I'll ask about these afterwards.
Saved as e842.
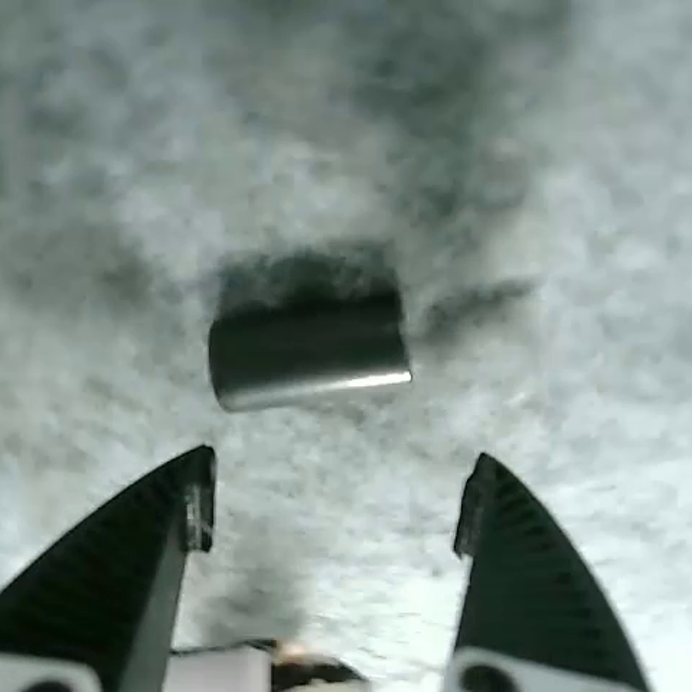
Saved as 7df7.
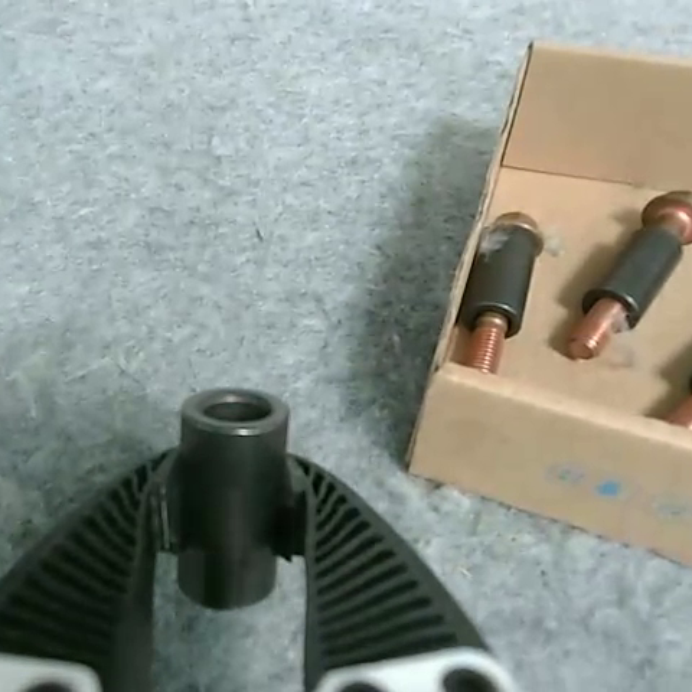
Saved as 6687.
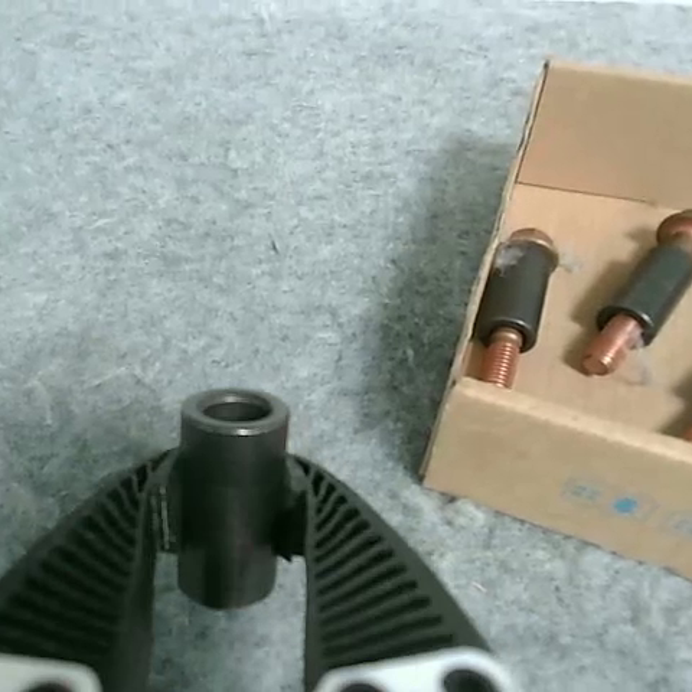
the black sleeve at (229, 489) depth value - 0.113 meters
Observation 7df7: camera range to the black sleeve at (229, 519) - 0.114 meters
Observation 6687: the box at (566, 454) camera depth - 0.145 meters
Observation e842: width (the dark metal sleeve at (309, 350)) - 0.018 meters
